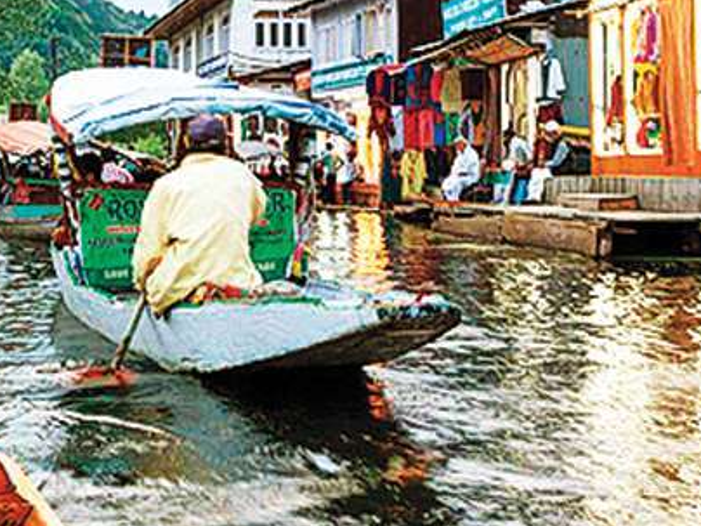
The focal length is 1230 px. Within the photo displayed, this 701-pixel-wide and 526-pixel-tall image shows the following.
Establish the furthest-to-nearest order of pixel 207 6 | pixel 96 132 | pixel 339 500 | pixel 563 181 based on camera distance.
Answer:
1. pixel 207 6
2. pixel 563 181
3. pixel 96 132
4. pixel 339 500

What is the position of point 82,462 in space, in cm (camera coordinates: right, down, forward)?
(-137, 102, 620)

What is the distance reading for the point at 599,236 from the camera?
1742cm

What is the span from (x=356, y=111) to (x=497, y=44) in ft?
34.8

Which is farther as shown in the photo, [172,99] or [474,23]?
[474,23]

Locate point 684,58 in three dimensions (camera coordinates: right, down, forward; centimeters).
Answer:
(496, -316, 2030)

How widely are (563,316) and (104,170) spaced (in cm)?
619

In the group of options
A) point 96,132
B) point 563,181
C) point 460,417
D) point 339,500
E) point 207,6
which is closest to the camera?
point 339,500

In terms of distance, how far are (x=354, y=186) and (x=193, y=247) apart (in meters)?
26.5

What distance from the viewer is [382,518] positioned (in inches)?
218

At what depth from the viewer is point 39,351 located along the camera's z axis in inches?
375

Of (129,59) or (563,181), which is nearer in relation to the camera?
(563,181)

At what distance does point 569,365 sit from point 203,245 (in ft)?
10.2

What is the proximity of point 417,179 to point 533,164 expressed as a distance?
237 inches

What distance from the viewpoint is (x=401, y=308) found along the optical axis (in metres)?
6.65

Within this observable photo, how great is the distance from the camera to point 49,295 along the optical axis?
1340 centimetres

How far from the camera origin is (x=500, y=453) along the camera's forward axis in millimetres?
6780

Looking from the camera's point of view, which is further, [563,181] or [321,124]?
[563,181]

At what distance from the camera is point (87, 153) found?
16.0 meters

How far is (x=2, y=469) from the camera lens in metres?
3.54

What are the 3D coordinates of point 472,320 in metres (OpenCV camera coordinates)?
(1.06, 0.52, 11.85)

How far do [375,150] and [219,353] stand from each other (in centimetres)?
2761

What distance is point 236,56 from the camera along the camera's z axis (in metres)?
46.3
